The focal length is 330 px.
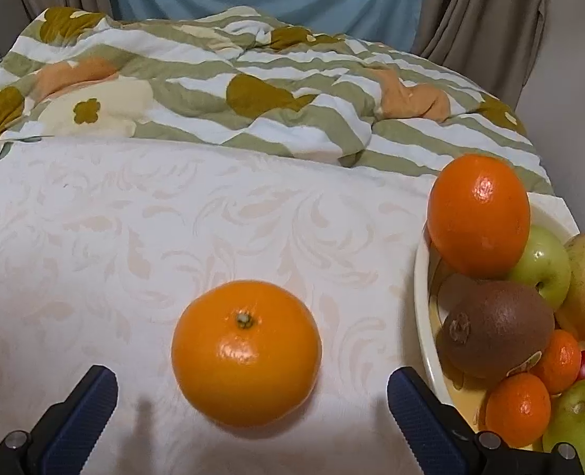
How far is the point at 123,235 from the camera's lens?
17.6cm

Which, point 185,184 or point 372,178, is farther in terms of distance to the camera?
point 372,178

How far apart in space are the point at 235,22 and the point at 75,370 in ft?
3.55

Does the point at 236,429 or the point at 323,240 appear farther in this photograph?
the point at 323,240

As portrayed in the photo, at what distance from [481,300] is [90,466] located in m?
0.19

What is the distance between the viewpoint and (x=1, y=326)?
0.13 metres

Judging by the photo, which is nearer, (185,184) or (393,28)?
(185,184)

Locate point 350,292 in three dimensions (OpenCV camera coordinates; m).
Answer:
(0.031, 0.029, 0.169)

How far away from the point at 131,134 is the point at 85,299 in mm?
495

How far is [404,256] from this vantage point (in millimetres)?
189

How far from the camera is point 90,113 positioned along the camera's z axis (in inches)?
21.25

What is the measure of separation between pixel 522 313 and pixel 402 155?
0.52 meters

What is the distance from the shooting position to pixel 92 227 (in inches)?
7.01

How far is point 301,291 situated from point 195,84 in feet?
1.94

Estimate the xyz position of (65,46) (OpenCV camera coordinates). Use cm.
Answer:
(-63.5, -60.6, 66.2)

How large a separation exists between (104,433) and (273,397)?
86mm

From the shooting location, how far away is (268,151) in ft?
1.43

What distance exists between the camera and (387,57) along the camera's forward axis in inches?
34.67

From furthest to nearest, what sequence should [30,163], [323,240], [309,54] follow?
[309,54]
[30,163]
[323,240]

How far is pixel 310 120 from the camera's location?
1.581ft

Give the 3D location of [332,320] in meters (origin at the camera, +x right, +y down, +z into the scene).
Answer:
(0.020, 0.041, 0.158)

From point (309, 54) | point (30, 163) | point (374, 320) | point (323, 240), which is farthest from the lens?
point (309, 54)

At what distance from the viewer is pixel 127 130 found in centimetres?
54.6
